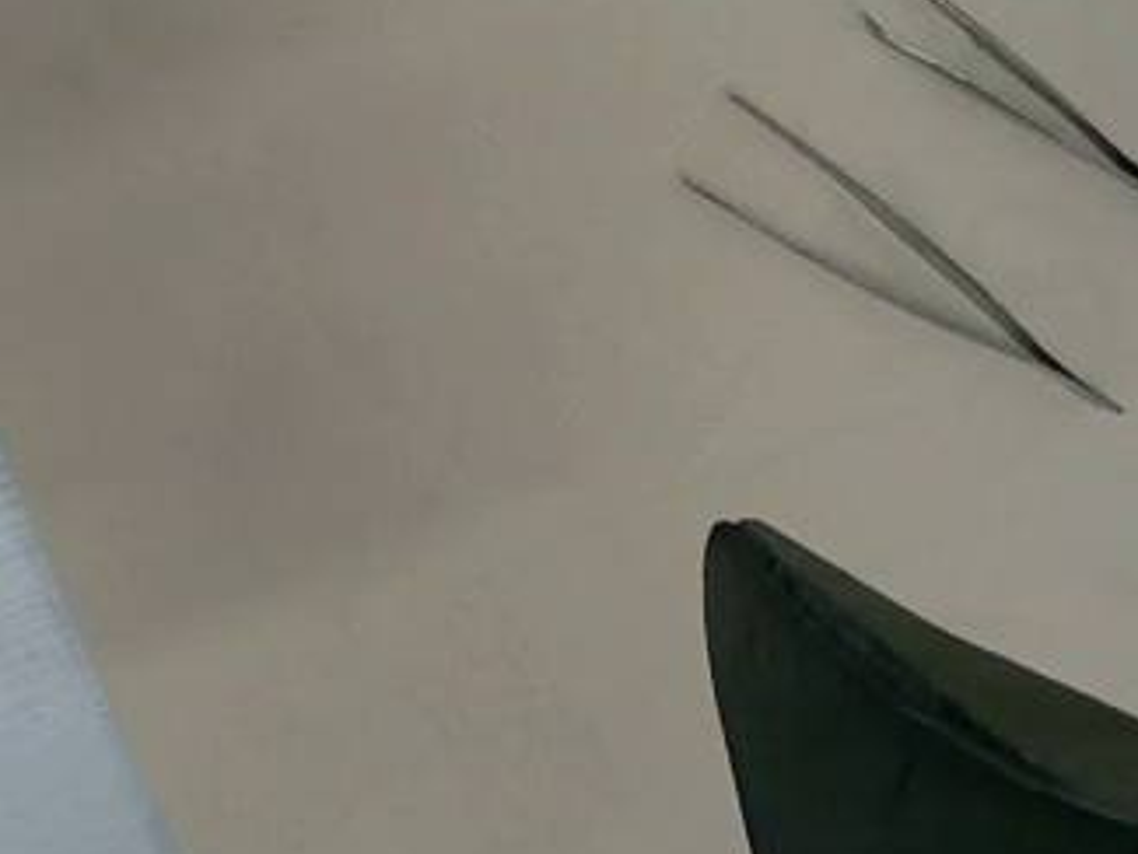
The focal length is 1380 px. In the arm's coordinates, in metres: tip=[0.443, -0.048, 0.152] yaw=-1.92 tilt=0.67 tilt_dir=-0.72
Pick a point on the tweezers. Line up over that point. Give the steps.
Tweezers: at (1013, 337)
Where the gripper would land: (180, 300)
Error right in the picture ≈ 0.199 m
Error up in the picture ≈ -0.020 m
Picture right, in the arm's axes = (cos(yaw), sin(yaw)) = (cos(-1.92), sin(-1.92)) = (-0.342, -0.940)
Picture up, in the arm's axes = (-sin(yaw), cos(yaw)) = (0.940, -0.342)
Move = error right × picture right + error up × picture up = 0.199 × (-0.342, -0.940) + (-0.020) × (0.940, -0.342) = (-0.087, -0.180) m
Target = tip + move = (0.443, -0.048) + (-0.087, -0.180) = (0.356, -0.228) m
Length of the move = √((-0.087)² + (-0.180)²) = 0.200 m
Lined up before the move (within 0.02 m)? 0.200 ≥ 0.02, so no
